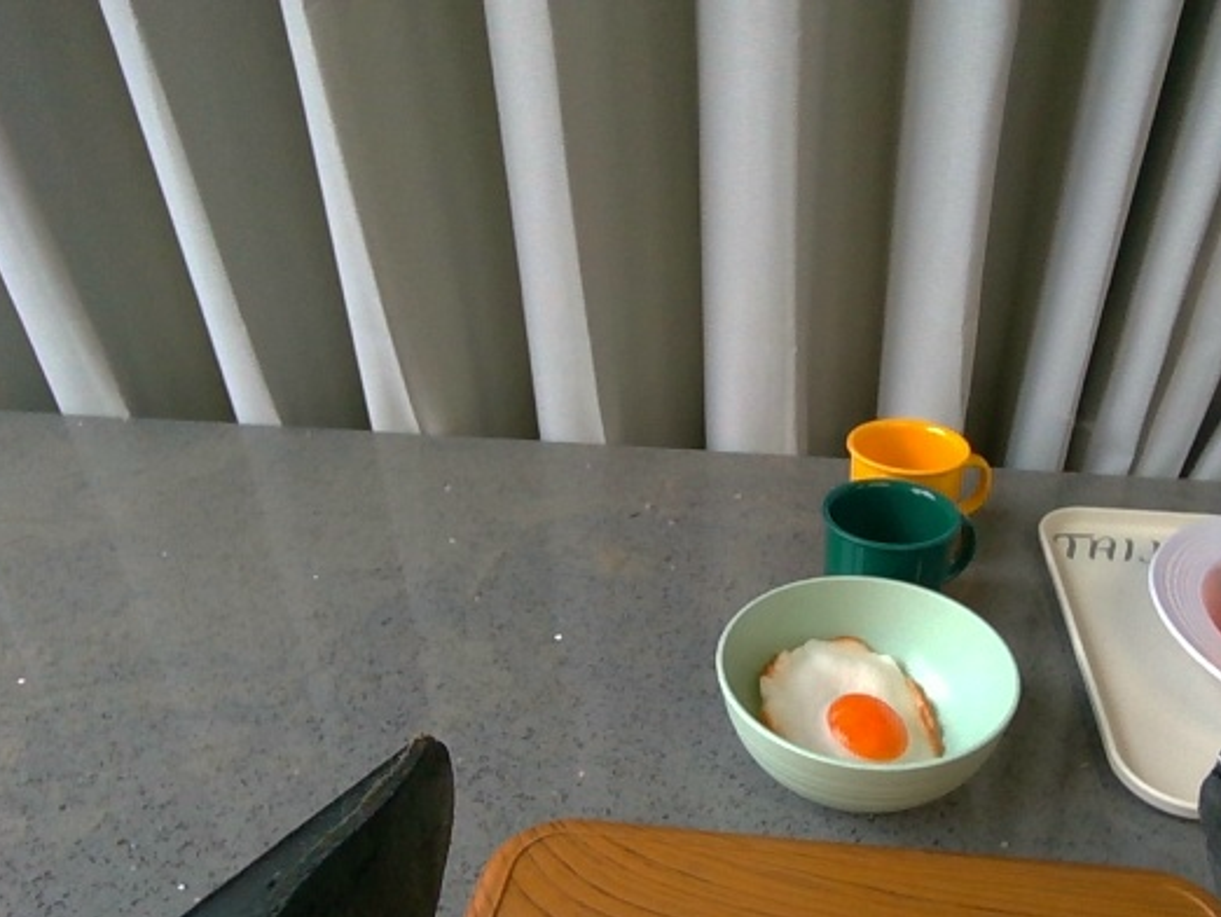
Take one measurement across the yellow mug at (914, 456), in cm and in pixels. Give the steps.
True size: about 9.6 cm
Endpoints: (850, 437), (991, 481)
Size in pixels = sqrt((991 - 850)^2 + (481 - 437)^2) = 148 px
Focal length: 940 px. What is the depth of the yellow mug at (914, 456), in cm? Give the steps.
Depth = focal length * true size / size in pixels = 940 * 9.6 / 148 = 61.0 cm
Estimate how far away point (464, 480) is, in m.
0.673
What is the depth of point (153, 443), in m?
0.724
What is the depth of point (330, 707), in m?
0.461
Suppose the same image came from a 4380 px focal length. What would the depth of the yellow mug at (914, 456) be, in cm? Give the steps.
Depth = focal length * true size / size in pixels = 4380 * 9.6 / 148 = 284.1 cm
